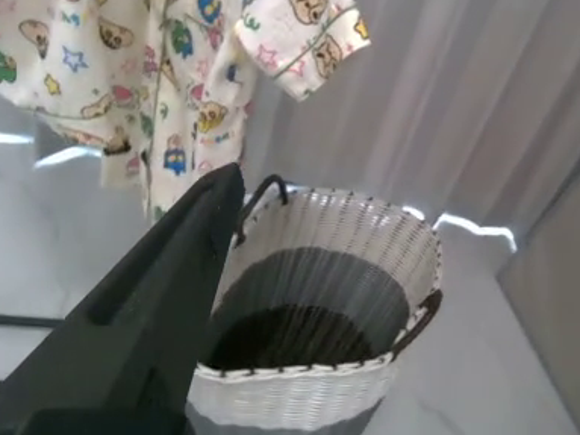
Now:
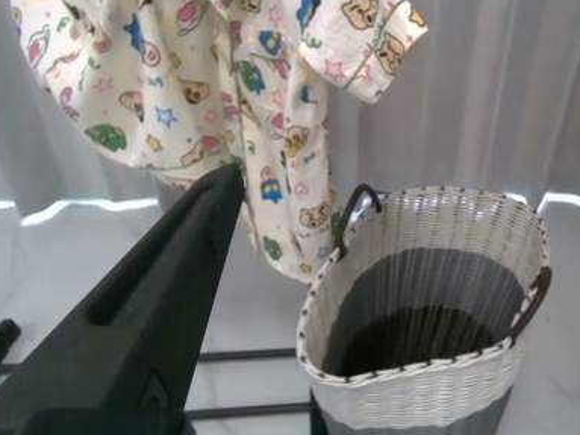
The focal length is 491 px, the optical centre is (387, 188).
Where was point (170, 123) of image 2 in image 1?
[77, 68]
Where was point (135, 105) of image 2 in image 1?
[38, 37]
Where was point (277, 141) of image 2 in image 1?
[193, 112]
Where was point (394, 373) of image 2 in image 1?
[272, 373]
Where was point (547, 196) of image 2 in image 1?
[443, 217]
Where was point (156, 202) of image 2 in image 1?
[29, 142]
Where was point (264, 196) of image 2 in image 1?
[166, 164]
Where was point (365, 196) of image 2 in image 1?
[274, 187]
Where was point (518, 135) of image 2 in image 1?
[430, 155]
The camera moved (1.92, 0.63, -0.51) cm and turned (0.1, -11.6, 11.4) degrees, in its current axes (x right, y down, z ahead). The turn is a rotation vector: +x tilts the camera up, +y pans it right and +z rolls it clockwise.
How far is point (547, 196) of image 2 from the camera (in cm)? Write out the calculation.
Same point in image 1: (443, 217)
Lens distortion: small
Without the rotation = (443, 217) rotated by (-0.1, 11.6, -11.4) degrees = (552, 197)
Parallax in x = 552 - 547 = 5 px, too small to triangulate
Depth ~ 175.9 cm
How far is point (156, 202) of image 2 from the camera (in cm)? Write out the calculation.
Same point in image 1: (29, 142)
Lens distortion: small
Without the rotation = (29, 142) rotated by (-0.1, 11.6, -11.4) degrees = (161, 202)
Parallax in x = 161 - 156 = 5 px, too small to triangulate
Depth ~ 155.3 cm
